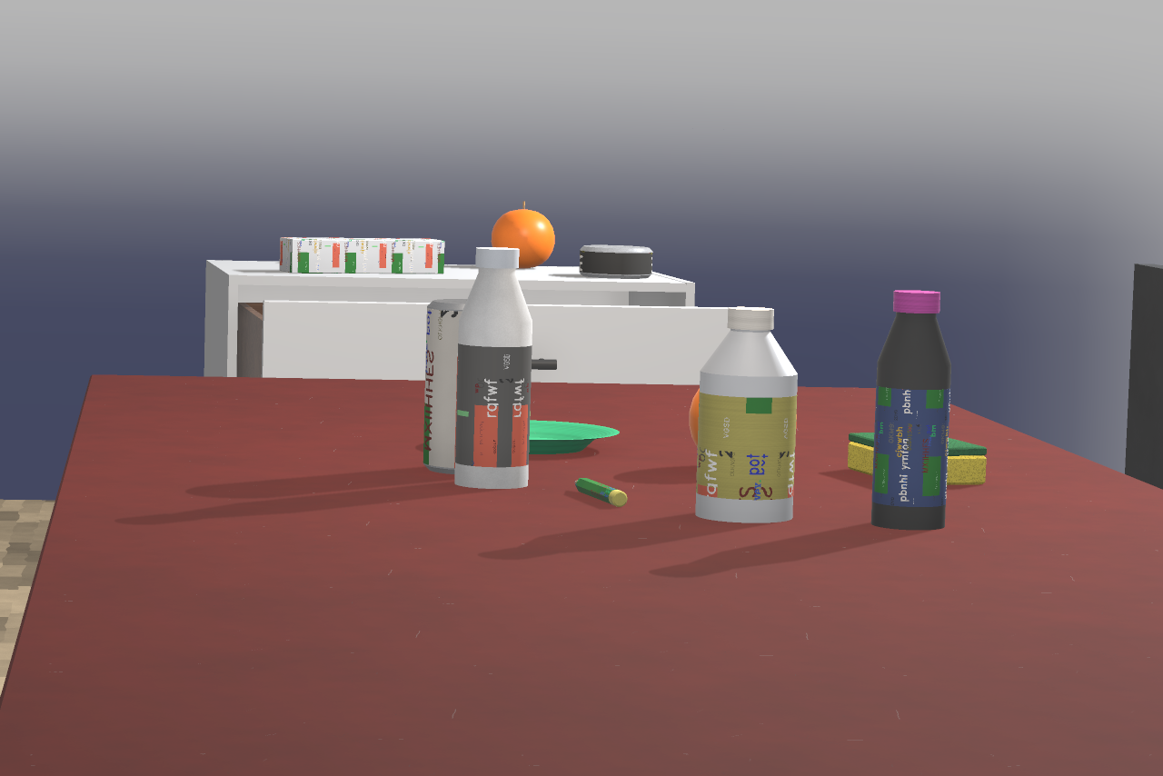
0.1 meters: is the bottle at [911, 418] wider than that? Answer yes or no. no
